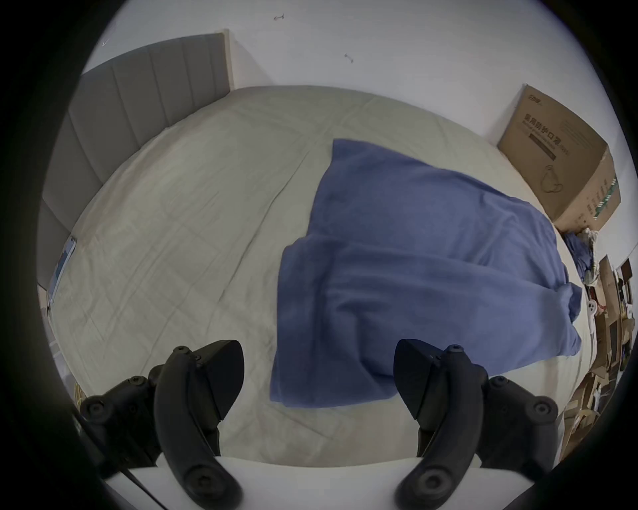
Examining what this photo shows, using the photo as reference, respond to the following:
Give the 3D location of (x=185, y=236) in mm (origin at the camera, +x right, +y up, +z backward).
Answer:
(-153, 22, -179)

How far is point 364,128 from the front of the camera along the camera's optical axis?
354 mm

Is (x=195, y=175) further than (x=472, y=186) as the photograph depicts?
No

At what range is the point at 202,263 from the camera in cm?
16.4

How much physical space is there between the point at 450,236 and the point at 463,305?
0.093 m

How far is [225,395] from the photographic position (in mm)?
70

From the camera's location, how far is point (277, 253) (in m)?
0.175

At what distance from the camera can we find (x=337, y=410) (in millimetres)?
108

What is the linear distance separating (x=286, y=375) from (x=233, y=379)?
4.8 cm

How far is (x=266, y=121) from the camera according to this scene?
1.151ft

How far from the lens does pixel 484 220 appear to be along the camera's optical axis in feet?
0.760

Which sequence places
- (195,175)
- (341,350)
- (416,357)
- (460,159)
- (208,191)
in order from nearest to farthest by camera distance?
(416,357), (341,350), (208,191), (195,175), (460,159)

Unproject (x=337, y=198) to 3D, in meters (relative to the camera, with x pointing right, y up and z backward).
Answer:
(0.021, 0.069, -0.219)

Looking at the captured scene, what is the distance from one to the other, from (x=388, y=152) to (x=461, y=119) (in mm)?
913

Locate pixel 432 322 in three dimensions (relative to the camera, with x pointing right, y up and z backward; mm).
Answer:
(105, -62, -148)

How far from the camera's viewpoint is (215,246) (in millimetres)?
175

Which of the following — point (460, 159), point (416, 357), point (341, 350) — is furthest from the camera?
point (460, 159)

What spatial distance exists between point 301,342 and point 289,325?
17 millimetres

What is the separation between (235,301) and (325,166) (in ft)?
0.713

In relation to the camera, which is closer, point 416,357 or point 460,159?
point 416,357

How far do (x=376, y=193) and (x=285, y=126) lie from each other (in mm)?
264

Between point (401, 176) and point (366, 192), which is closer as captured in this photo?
point (366, 192)

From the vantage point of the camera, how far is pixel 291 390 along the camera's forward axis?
11.4cm
